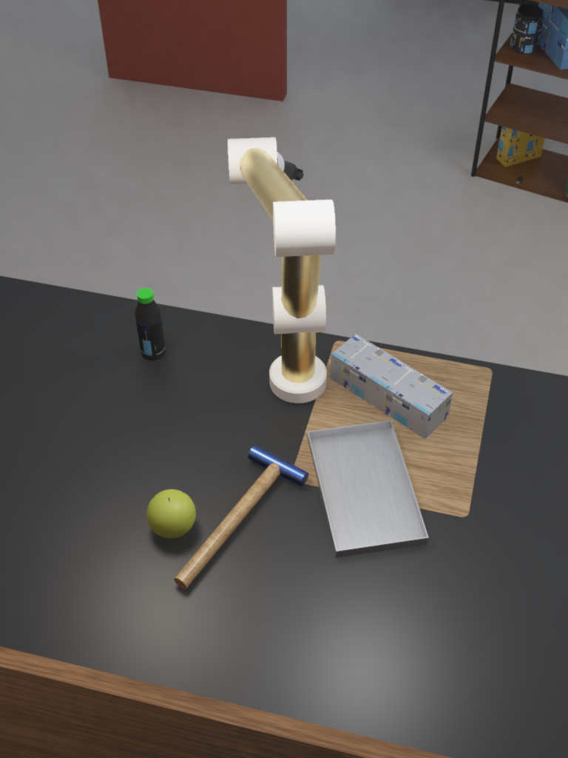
Query: The spot at (x=552, y=188) and the hammer seen at (x=241, y=510): which of them is farther from the lens?
Result: The farther one is the spot at (x=552, y=188).
Query: How far away does the tray seen at (x=365, y=489) sit from the point where this was shot (feet)? A rough figure will do.
Result: 6 feet.
Query: Where along the depth axis is the bottle seen at (x=149, y=326), counting from the camera (feet)? A rough figure will do.
Result: Somewhere near 6 feet.
